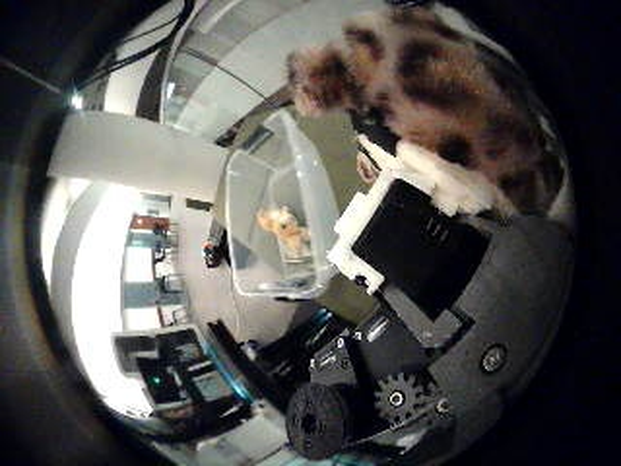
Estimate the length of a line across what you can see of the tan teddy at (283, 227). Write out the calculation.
True size ≈ 18.8 cm
Edges: (269, 210), (306, 255)
Size in pixels = sqrt((306 - 269)^2 + (255 - 210)^2) = 58 px
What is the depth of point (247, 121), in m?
0.824
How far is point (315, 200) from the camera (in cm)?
27.9
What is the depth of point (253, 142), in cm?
41.5
